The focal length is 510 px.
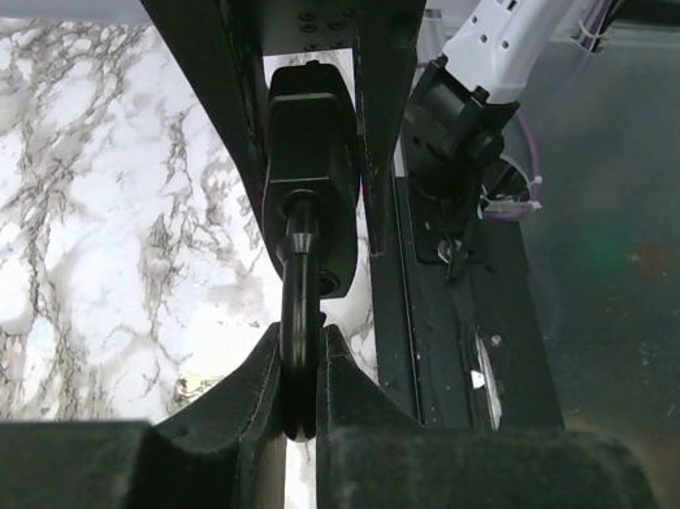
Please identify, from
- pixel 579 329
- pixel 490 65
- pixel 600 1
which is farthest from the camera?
pixel 600 1

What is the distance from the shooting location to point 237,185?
1.757ft

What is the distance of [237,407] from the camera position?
87 mm

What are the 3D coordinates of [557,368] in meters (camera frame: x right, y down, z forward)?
(0.198, 0.104, 0.463)

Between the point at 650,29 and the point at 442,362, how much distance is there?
62.7cm

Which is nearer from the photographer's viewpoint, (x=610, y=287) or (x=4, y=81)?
(x=610, y=287)

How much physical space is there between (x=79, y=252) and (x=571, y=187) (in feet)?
1.713

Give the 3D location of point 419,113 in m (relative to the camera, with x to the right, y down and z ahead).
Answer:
(0.070, -0.125, 0.459)

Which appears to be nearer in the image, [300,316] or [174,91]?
[300,316]

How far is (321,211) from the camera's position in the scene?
132 mm

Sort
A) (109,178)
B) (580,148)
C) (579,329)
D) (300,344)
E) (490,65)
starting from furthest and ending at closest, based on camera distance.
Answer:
1. (580,148)
2. (109,178)
3. (579,329)
4. (490,65)
5. (300,344)

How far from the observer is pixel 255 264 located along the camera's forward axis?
489 millimetres

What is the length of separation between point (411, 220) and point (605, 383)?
0.237 meters

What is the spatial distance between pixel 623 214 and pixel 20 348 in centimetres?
61.5

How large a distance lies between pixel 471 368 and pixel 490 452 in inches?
17.57

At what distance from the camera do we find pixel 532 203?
549 millimetres

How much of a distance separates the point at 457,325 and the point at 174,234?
285 mm

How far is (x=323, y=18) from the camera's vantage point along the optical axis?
0.172 metres

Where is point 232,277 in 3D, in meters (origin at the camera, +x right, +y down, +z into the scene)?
(-0.102, 0.022, 0.478)

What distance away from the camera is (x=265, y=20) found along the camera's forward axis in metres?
0.169

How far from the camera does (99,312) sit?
44.6 centimetres

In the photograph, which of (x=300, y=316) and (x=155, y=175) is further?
(x=155, y=175)

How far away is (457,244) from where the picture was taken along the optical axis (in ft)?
1.687
